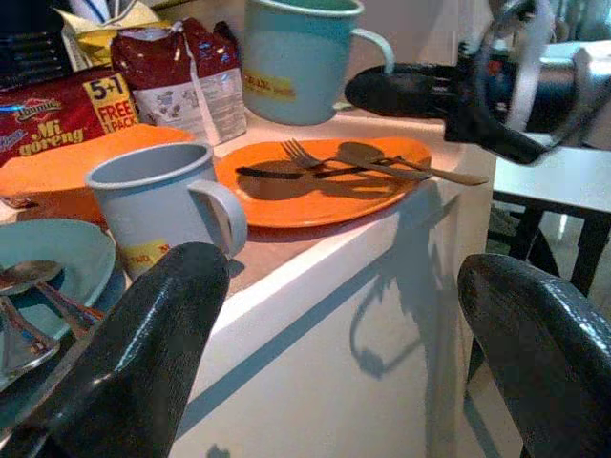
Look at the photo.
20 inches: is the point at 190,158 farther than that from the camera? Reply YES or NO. NO.
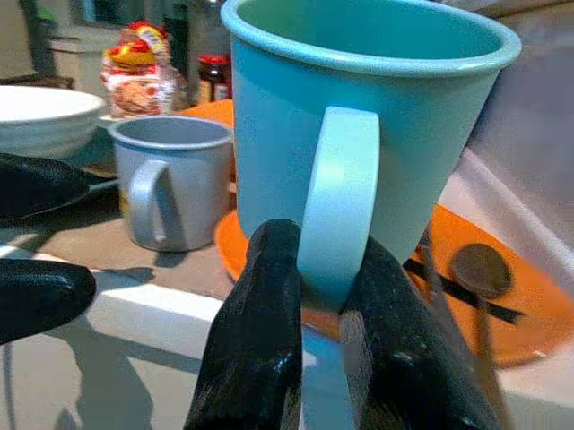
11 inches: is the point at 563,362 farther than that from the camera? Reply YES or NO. NO.
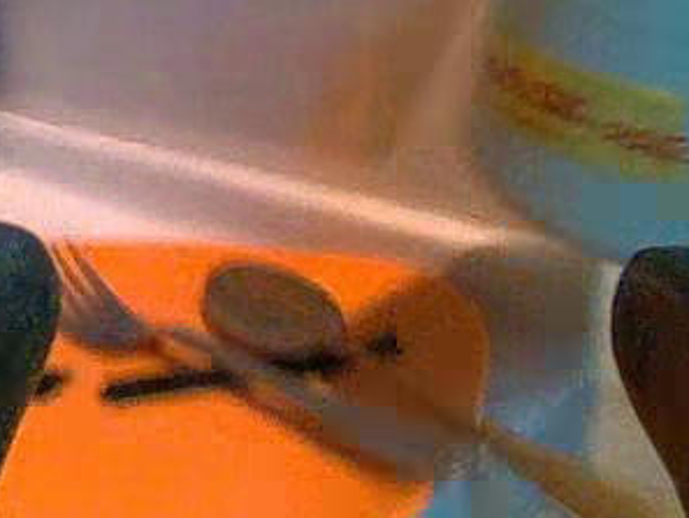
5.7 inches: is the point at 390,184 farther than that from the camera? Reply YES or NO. YES.
